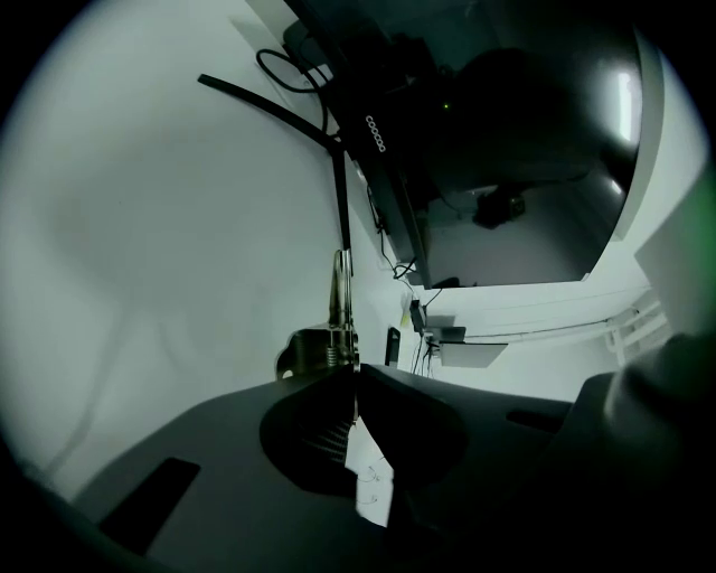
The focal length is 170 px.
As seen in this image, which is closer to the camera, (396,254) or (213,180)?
(213,180)

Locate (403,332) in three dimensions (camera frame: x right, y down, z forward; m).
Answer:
(0.159, 0.159, 0.541)

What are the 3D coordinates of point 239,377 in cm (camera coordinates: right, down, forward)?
(-9.7, 7.7, 11.5)

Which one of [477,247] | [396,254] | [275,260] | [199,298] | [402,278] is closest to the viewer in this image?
[199,298]

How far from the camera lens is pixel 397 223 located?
420 millimetres

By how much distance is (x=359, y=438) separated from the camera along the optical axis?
0.270 m

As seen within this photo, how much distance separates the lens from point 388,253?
0.476 meters

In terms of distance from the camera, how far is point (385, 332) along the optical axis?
40.7 centimetres

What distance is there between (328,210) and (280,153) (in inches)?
4.02

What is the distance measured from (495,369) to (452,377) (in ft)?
1.400

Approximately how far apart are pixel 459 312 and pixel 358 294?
92.1 cm

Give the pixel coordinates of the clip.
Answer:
(339,326)

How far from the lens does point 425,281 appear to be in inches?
13.16

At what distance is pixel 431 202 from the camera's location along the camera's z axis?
0.650 ft

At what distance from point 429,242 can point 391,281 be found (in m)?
0.225

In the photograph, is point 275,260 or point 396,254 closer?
point 275,260

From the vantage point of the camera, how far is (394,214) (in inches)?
15.66

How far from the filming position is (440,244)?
24.9cm
